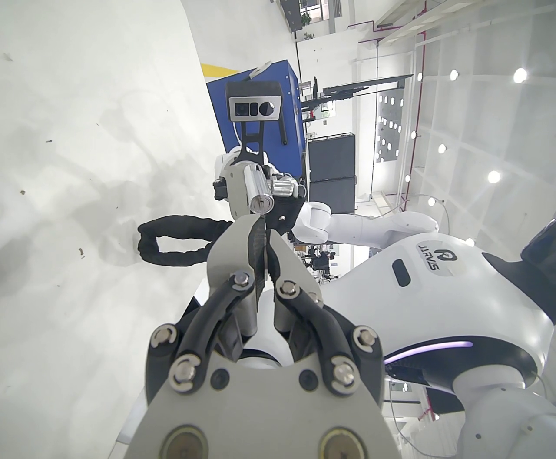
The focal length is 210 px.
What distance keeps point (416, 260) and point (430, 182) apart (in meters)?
7.035

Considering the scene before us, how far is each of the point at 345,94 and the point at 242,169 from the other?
2666 millimetres

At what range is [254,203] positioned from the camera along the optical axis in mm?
167

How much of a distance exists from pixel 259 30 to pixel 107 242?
15.250 feet

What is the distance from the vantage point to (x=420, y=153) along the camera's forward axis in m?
5.820

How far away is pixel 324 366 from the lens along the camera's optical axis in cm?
6.1

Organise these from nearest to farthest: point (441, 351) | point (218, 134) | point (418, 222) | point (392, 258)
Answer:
point (441, 351), point (392, 258), point (418, 222), point (218, 134)

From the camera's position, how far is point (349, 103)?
567.8cm

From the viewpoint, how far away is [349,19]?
5.241 meters

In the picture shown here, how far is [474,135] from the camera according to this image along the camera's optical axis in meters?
4.028

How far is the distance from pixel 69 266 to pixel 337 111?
694.8 centimetres

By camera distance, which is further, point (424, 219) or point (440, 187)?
point (440, 187)

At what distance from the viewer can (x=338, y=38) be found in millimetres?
5521

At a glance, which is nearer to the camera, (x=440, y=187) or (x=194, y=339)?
(x=194, y=339)

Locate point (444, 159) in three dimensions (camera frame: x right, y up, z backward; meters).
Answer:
(4.546, 1.876, -5.050)

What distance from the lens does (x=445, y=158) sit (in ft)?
16.476

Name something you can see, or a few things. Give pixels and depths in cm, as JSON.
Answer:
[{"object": "key", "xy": [266, 253], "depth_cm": 12.0}, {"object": "keyhole", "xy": [262, 203], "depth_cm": 16.8}]

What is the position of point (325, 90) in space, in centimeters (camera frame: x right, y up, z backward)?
(68.3, 161.3, -229.8)
